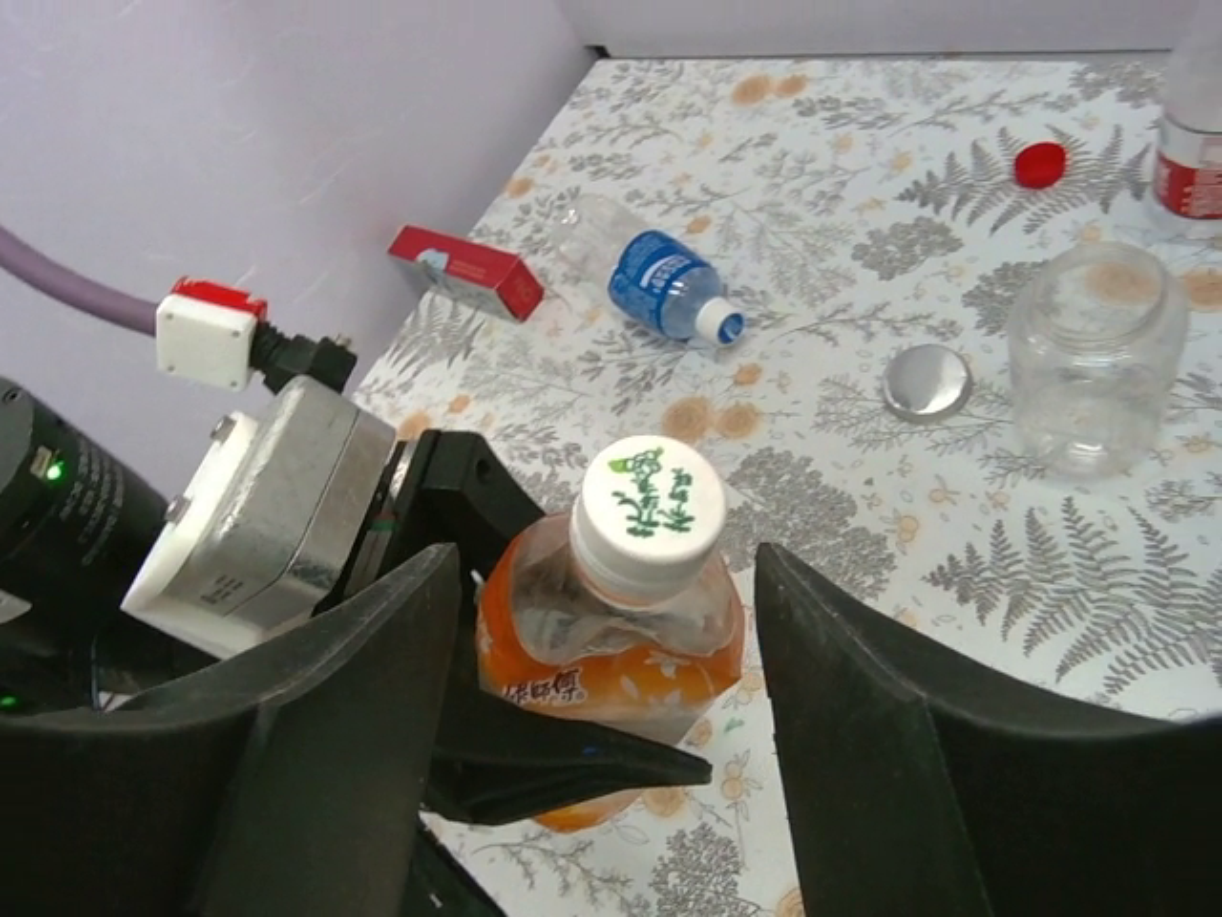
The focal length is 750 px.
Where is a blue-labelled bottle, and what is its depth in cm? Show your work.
Position in the image: (655, 277)
Opposite edges: (626, 312), (675, 239)
Size in the image = sqrt((675 - 626)**2 + (312 - 239)**2) = 88 px
Real size ~ 6.6 cm
Distance = focal length * real size / size in the image = 750 * 6.6 / 88 = 56.2 cm
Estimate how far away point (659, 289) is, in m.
0.550
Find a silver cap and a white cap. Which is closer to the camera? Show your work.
Silver cap: at (927, 381), depth ~ 47.1 cm
White cap: at (646, 524), depth ~ 14.3 cm
Depths: 14.3 < 47.1
Answer: white cap
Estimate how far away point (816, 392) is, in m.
0.516
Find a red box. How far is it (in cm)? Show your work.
Position in the image: (468, 272)
Opposite edges: (457, 301), (475, 243)
Size in the image = sqrt((475 - 457)**2 + (301 - 243)**2) = 61 px
Real size ~ 6.0 cm
Distance = focal length * real size / size in the image = 750 * 6.0 / 61 = 73.8 cm
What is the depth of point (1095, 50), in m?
0.553
